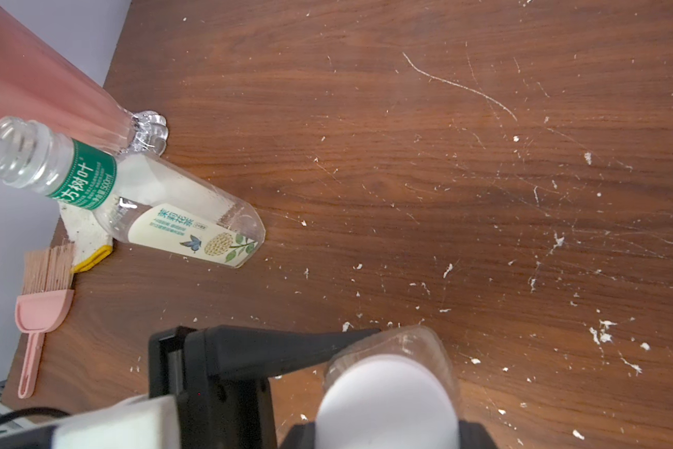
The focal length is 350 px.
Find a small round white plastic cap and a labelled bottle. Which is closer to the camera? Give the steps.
Small round white plastic cap: pixel (387, 420), depth: about 8.8 cm
Labelled bottle: pixel (159, 209), depth: about 27.8 cm
Depths: 8.8 < 27.8
Answer: small round white plastic cap
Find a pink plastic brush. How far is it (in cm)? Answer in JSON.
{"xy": [42, 304], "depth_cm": 48.1}
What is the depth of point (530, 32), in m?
0.329
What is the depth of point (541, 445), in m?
0.249
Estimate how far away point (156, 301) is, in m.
0.418
